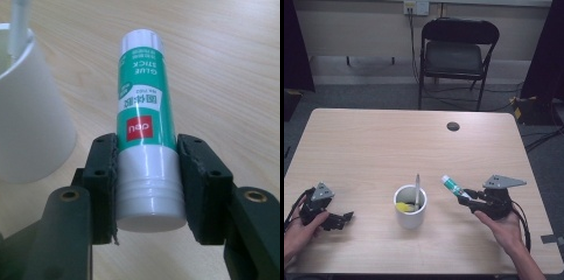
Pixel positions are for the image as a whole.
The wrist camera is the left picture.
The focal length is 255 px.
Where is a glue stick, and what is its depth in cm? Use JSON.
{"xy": [144, 119], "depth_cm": 9.9}
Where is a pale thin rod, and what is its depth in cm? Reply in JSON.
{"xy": [18, 27], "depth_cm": 15.5}
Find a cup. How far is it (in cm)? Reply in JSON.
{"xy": [5, 122], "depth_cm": 15.8}
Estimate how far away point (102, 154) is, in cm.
8.6
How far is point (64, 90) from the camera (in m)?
0.28
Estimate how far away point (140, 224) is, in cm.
8.6
